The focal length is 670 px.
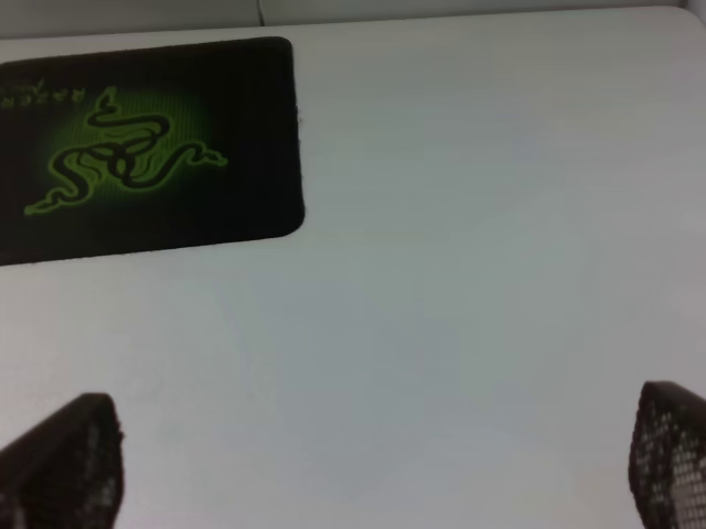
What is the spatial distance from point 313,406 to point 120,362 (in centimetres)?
12.8

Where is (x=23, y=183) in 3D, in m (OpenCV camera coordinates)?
(-0.257, -0.064, 0.526)

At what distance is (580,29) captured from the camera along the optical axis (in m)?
0.624

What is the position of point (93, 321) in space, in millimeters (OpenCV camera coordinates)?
(-173, 37, 447)

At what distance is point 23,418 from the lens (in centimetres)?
40.6

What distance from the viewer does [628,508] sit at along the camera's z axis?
35.9 cm

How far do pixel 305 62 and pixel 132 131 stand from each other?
0.166 metres

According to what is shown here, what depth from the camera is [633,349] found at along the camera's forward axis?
0.418 meters

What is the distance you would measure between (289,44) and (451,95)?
166 millimetres

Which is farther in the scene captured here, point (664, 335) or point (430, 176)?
point (430, 176)

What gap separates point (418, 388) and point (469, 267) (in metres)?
0.100

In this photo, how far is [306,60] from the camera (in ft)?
2.018

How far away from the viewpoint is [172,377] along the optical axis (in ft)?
1.372

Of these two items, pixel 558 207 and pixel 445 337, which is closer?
pixel 445 337

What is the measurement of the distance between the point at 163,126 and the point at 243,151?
0.077 meters

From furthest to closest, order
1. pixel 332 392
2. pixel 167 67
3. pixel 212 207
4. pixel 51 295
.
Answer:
pixel 167 67
pixel 212 207
pixel 51 295
pixel 332 392

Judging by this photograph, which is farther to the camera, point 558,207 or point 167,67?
point 167,67

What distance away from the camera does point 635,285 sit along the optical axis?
0.447m

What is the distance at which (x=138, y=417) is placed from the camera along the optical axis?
40.3 cm

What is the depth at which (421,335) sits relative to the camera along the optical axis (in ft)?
1.409

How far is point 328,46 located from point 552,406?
391 mm

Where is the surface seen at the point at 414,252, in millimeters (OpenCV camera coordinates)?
(41, -9, 471)

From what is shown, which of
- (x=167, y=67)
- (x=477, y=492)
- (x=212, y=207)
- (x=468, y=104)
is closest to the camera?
(x=477, y=492)
